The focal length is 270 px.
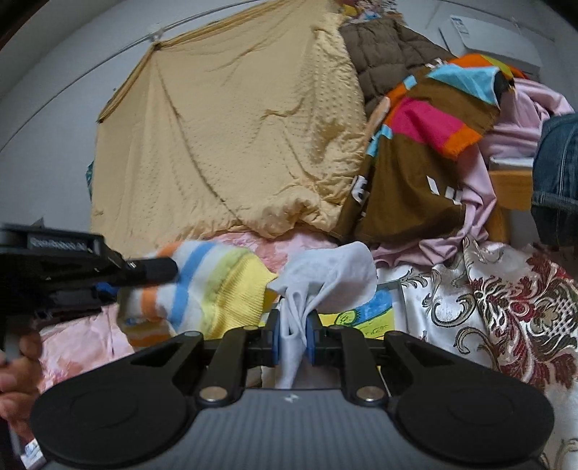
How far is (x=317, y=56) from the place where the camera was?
23.44 inches

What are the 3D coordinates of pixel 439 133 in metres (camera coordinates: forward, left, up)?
(0.330, -0.220, 0.176)

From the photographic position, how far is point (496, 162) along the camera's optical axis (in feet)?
0.999

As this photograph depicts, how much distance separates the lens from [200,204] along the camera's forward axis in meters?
0.746

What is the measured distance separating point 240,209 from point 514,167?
1.962 feet

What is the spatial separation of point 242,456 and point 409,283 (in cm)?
38.4

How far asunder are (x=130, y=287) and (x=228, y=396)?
0.138 metres

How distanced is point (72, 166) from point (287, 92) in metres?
1.184

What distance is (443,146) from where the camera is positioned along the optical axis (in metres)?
0.322

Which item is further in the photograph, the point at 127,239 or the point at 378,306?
the point at 127,239

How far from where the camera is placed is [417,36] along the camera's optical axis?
614 millimetres

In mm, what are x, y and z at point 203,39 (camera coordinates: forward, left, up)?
(905, 410, 981)

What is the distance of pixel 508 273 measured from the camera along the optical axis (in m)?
0.213

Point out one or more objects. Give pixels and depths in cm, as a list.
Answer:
- white cloth [325, 278]: 14.2 cm

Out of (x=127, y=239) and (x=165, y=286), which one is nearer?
(x=165, y=286)

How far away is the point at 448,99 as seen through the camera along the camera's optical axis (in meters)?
0.336

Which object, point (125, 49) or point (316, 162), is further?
point (125, 49)

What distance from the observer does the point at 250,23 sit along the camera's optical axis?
0.894 meters
